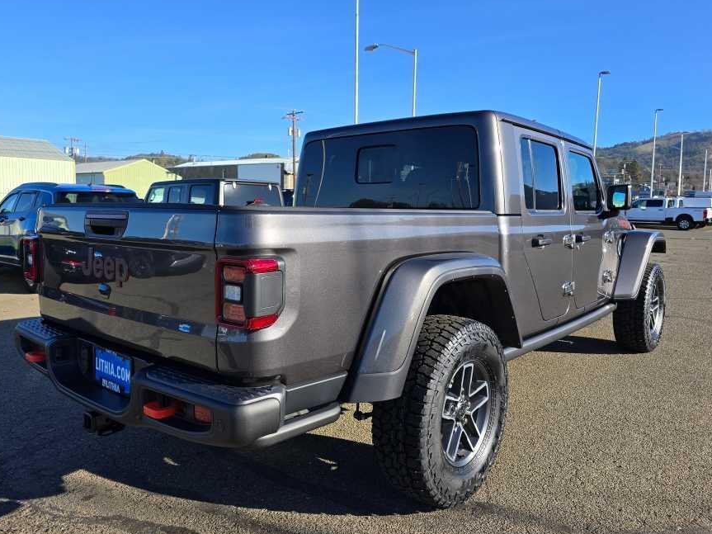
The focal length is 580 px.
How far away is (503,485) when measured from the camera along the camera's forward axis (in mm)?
3097

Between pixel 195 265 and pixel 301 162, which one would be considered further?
pixel 301 162

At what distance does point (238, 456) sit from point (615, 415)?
2.58m

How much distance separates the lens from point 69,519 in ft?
8.81

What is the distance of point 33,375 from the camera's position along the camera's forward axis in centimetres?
461

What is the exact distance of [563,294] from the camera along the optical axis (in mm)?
4108

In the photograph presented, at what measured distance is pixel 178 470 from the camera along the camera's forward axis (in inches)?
125

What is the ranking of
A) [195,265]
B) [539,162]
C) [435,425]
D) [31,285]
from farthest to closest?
1. [539,162]
2. [31,285]
3. [435,425]
4. [195,265]

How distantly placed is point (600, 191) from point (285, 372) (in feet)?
12.4

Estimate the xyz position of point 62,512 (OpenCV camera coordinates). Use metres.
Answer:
(-1.40, 1.17, 2.74)

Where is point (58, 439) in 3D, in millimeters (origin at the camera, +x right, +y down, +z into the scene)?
(-1828, 1058, 3522)

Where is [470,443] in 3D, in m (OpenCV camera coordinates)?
(0.60, 0.92, 3.07)

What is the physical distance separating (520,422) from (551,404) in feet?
1.52

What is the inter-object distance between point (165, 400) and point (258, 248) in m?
0.78

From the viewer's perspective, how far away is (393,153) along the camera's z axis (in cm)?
397

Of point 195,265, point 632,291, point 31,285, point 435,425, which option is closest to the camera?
point 195,265

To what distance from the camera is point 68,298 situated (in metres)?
3.00

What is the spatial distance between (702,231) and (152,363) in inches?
1315

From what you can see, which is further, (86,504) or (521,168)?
(521,168)

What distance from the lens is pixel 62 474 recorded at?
3107 millimetres

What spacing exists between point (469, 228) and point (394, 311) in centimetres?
84

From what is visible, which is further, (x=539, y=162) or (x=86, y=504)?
(x=539, y=162)

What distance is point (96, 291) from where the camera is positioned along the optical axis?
2.78 m
